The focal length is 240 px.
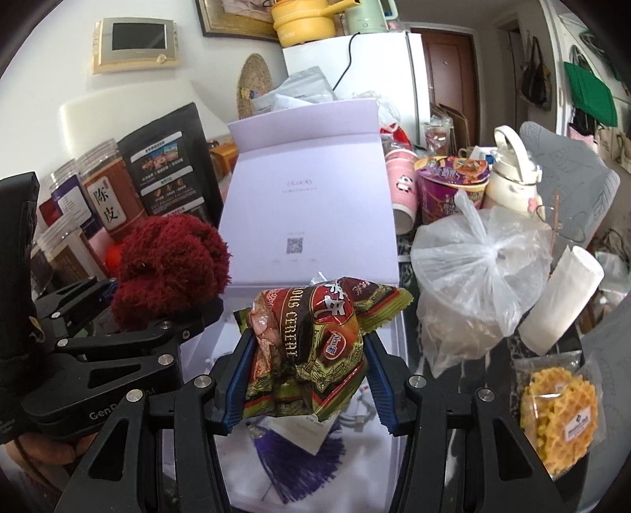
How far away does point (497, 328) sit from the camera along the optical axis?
0.152 m

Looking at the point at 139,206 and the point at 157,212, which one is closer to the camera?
the point at 139,206

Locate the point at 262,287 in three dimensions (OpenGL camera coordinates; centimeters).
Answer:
(-5.3, -2.0, -26.5)

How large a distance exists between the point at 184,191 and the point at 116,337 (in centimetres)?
26.3

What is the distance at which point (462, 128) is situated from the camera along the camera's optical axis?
67.2cm

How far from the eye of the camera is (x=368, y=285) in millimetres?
105

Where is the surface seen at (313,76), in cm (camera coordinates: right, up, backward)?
(0.6, 37.8, -36.6)

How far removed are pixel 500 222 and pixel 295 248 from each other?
0.224 meters

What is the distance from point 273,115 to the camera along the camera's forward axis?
296mm

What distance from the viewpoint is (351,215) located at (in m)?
0.265

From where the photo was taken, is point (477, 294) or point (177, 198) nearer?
point (477, 294)

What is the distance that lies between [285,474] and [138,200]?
0.323 m

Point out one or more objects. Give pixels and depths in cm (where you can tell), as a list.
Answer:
- crinkled cereal packet (312, 347): 8.4 cm
- knotted clear plastic bag (481, 272)
- wrapped yellow lattice snack (560, 414)
- white bottle (513, 170)
- purple instant-noodle cup (450, 186): 29.0 cm
- purple tassel (300, 462): 16.2 cm

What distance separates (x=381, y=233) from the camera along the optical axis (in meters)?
0.251

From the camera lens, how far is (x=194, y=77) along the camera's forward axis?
16.91 inches

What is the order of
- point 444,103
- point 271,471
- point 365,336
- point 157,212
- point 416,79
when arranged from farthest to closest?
point 444,103 → point 416,79 → point 157,212 → point 271,471 → point 365,336

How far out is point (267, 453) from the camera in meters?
0.169

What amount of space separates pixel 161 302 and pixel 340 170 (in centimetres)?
25.9
